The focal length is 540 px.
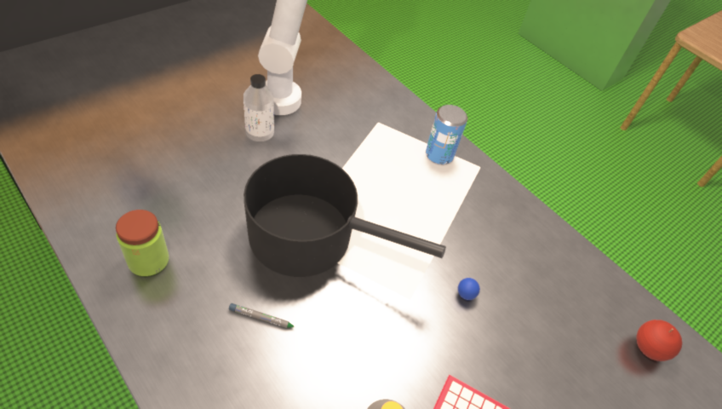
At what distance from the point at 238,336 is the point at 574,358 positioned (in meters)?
0.576

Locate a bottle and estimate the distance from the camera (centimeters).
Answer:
(259,110), 111.4 centimeters

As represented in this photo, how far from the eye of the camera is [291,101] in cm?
122.5

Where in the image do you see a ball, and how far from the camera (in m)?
[468, 289], 0.962 m

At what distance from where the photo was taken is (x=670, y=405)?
0.906 m

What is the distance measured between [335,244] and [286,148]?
32.7cm

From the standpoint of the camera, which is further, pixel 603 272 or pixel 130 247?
pixel 603 272

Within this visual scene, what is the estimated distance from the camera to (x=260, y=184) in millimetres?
1012

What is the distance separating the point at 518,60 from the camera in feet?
8.491

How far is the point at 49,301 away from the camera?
1.549m

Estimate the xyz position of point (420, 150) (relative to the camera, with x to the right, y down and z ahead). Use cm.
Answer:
(13.4, -12.2, 122.3)

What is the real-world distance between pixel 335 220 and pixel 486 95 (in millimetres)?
1547

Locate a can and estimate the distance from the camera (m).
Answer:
(445, 134), 1.128 m

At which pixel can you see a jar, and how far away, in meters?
[142,242], 0.870 meters

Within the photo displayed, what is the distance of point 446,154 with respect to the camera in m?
1.173

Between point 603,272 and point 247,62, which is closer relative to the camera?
point 603,272

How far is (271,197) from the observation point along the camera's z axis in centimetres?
106.6

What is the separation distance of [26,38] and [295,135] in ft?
2.282

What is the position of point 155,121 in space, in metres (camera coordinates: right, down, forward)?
(-0.450, -0.182, 1.184)

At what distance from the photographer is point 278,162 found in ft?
3.304

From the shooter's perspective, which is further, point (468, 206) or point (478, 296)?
point (468, 206)
